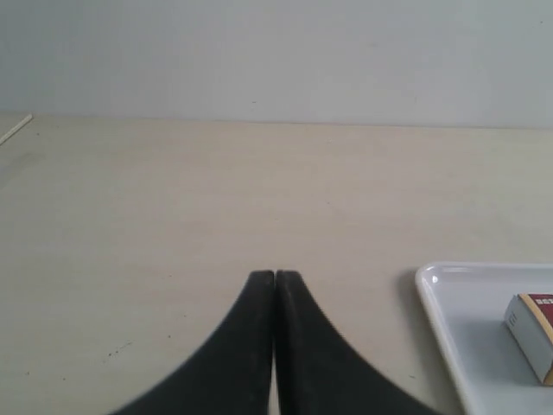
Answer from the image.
Input: Which is the closer of the two, the point at (274, 18) or the point at (130, 264)?
Output: point at (130, 264)
Input: depth of the point at (159, 124)
(in inches) Just the number.
Output: 26.2
Input: how much behind the point at (149, 309) is the point at (454, 42)
(in inches) Just the number.
Output: 10.3
Input: what is distance of the point at (283, 66) to the camera
(in inches) Just the number.
Output: 24.9
Input: If I'm looking through this camera, how far away is the point at (220, 164) (inches)? Just the number.
Output: 22.0
Input: How far off is the point at (159, 124) from the point at (130, 264) (inches)? Just the number.
Output: 12.8
Input: If I drew a straight line from the point at (220, 164) to the point at (274, 18), how long would it be (inches)? Just the number.
Output: 8.7
